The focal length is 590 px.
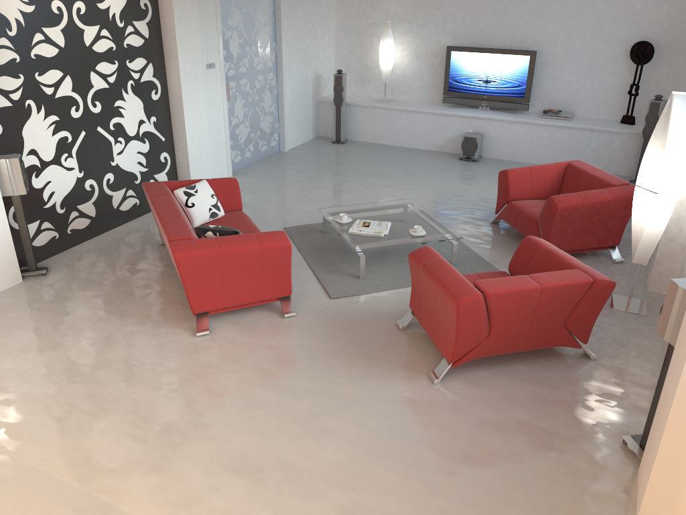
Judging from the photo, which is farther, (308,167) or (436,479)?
(308,167)

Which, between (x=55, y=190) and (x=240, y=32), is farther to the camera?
(x=240, y=32)

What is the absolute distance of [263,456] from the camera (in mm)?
3451

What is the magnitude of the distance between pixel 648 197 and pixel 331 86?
6893mm

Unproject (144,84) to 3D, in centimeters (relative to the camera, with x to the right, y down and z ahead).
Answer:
(-218, -189, 651)

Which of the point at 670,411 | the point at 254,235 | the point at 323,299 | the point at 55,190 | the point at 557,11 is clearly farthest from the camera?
the point at 557,11

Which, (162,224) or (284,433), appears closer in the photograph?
(284,433)

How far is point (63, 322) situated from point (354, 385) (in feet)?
8.03

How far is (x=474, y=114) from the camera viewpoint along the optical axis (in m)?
9.07

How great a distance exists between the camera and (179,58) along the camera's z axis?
21.8 ft

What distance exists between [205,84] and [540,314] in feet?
17.2

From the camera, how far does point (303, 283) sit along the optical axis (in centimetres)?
541

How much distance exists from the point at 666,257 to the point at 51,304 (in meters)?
5.28

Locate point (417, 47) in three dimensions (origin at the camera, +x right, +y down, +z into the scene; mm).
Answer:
(1209, -3429, 9700)

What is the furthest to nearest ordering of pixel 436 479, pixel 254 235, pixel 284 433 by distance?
pixel 254 235, pixel 284 433, pixel 436 479

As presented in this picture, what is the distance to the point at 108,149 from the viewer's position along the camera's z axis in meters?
6.24

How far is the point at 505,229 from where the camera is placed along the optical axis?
21.8ft

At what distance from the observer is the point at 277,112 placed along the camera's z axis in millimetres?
9213

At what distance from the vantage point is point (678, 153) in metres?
4.44

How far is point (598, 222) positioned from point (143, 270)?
14.3 ft

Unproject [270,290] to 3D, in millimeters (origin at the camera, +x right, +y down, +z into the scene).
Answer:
(-585, 269, 4824)

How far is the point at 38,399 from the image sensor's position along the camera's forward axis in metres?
3.89

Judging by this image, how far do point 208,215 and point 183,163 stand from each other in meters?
1.82
